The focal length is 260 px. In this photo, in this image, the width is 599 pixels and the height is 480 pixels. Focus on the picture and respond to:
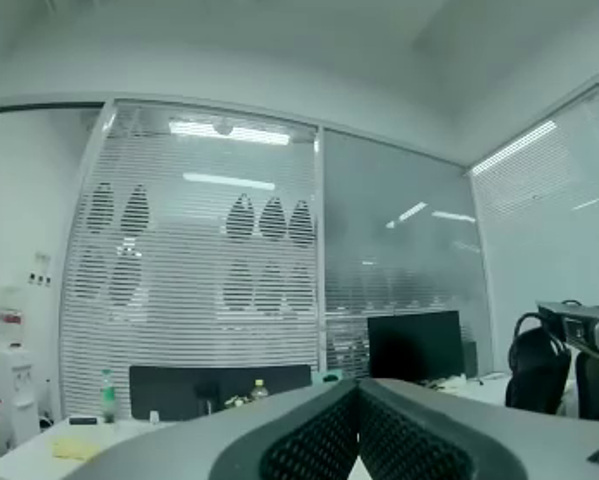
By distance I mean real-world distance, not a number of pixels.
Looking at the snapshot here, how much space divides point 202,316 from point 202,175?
698 mm

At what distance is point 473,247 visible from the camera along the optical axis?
1.59 metres

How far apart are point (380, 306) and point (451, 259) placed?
25.10 inches

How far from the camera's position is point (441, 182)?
168.2 centimetres

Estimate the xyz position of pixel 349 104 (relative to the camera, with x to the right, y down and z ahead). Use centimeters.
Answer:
(31.5, -93.3, 165.5)

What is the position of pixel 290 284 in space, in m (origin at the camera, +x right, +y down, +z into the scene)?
(-0.046, 0.217, 1.282)

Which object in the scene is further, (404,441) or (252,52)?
(252,52)

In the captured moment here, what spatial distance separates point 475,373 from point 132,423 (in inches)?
72.84

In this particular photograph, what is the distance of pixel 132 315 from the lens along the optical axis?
1.08 m

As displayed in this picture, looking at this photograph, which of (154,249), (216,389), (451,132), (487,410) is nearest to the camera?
(487,410)

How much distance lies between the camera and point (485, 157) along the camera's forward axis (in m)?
1.61

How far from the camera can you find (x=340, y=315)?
4.164 feet

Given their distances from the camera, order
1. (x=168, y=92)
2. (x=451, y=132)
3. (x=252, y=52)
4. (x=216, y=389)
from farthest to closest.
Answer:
(x=451, y=132), (x=252, y=52), (x=168, y=92), (x=216, y=389)

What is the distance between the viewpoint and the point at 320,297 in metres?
1.25

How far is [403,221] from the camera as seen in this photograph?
4.942ft

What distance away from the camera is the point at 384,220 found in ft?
4.85

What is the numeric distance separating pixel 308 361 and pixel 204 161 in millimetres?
1139

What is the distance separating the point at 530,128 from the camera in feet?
4.04

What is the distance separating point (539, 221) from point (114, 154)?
2.45m

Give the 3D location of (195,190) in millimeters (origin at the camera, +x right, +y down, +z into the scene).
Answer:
(-523, -247, 1300)

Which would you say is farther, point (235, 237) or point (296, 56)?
point (296, 56)

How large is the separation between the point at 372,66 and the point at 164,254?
197.9cm

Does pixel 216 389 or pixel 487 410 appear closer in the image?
pixel 487 410
